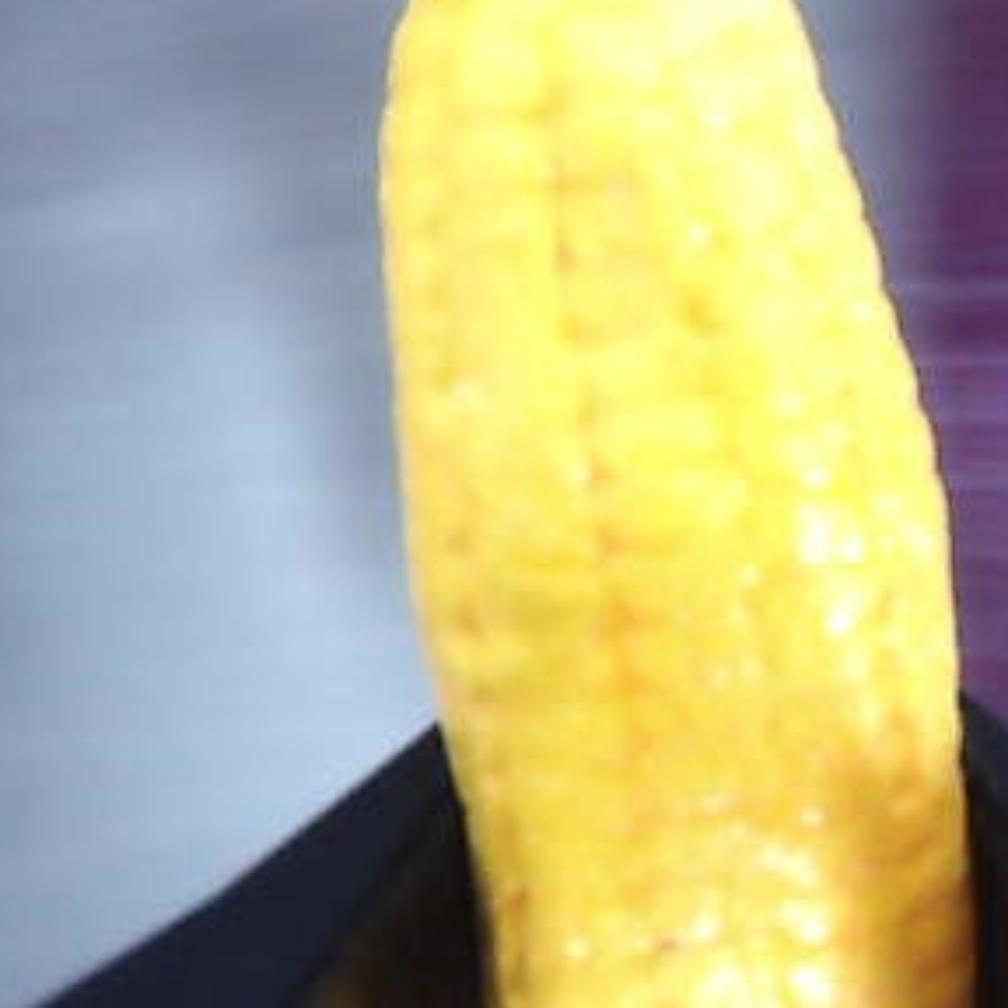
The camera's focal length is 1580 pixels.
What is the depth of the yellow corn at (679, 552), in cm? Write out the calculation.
Real size ≈ 3.6 cm
Endpoints: (416, 579), (941, 527)
Size in the image = √((941 − 416)² + (579 − 527)²) = 528 px
Depth = focal length × real size / size in the image = 1580 × 3.6 / 528 = 10.8 cm
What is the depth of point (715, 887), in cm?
10.1
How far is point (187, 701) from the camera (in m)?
0.201
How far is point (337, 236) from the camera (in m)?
0.197
